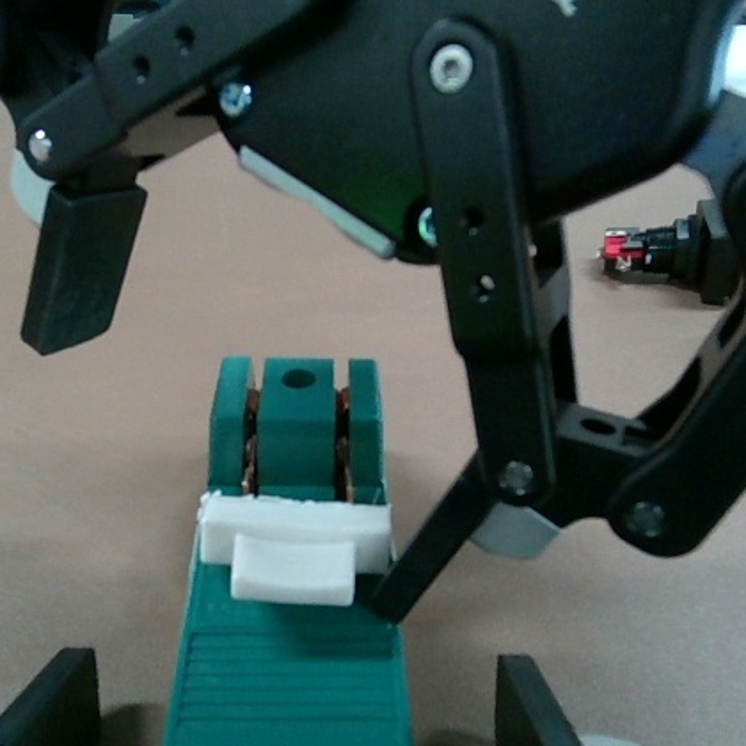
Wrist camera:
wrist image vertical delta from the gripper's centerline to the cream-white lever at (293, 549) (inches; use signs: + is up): +1.7
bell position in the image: Not in this picture
